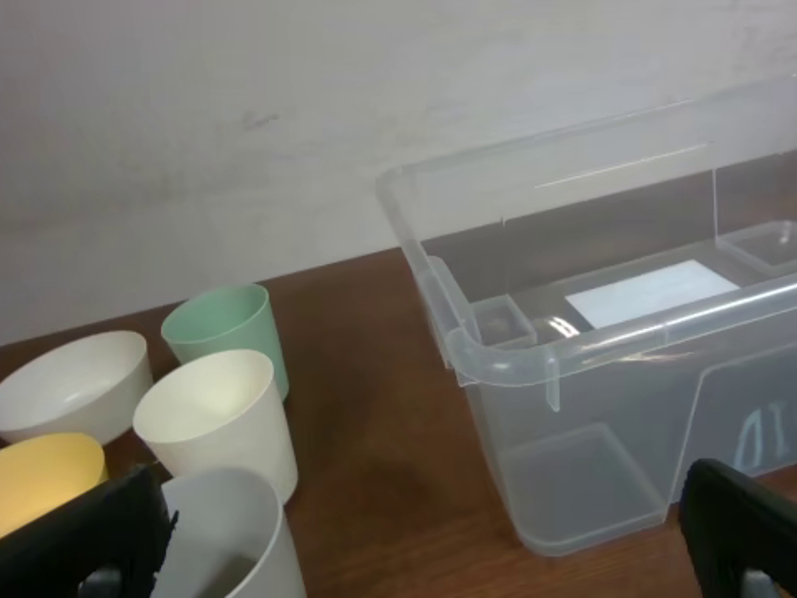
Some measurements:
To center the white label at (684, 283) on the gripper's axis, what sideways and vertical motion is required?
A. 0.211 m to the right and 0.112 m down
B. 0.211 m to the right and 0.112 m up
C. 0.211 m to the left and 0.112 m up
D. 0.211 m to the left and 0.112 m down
A. 0.211 m to the right and 0.112 m down
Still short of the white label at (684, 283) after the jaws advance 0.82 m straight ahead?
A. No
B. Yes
A. No
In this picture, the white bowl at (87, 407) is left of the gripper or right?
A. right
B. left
B. left
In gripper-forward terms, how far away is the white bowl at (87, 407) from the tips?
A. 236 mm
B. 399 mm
A. 236 mm
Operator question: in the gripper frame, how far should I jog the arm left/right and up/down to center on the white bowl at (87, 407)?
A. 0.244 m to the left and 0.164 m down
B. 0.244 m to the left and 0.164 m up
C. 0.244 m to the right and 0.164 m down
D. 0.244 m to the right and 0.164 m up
A. 0.244 m to the left and 0.164 m down
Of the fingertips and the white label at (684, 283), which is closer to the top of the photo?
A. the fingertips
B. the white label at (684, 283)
B. the white label at (684, 283)
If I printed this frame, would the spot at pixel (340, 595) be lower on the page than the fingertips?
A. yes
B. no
A. yes
